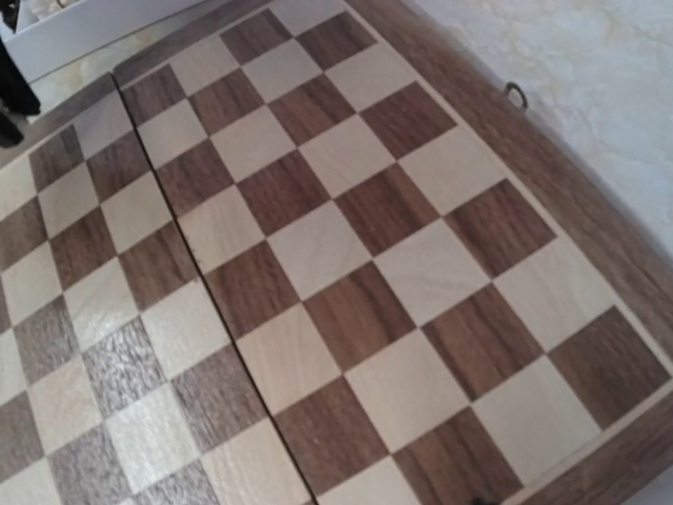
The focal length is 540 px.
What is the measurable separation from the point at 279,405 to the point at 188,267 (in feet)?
0.218

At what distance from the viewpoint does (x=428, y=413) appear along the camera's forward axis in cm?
16.5

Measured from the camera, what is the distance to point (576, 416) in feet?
0.510

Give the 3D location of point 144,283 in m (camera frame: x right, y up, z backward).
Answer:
(-0.075, -0.012, -0.207)

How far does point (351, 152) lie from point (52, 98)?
0.219m

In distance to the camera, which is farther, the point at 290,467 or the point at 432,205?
the point at 432,205

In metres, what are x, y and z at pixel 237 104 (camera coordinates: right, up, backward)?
(-0.043, 0.068, -0.238)

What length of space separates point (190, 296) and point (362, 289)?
0.215 feet

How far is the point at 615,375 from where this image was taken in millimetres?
158

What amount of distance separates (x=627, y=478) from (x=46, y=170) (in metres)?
0.277

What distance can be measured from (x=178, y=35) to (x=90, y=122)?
0.217 ft

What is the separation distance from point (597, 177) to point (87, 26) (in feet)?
0.992

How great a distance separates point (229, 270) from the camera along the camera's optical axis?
0.662 ft

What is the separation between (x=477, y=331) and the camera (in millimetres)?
174

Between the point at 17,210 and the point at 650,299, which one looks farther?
the point at 17,210

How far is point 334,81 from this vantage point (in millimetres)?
233

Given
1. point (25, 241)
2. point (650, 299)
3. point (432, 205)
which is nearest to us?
point (650, 299)

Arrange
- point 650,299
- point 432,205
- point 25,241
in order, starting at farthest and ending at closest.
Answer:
point 25,241, point 432,205, point 650,299

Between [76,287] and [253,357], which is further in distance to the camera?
[76,287]

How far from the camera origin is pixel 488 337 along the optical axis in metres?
0.172

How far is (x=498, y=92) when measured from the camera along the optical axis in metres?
0.214

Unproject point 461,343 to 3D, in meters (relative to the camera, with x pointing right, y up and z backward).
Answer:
(0.043, -0.030, -0.173)

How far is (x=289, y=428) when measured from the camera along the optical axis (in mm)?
172
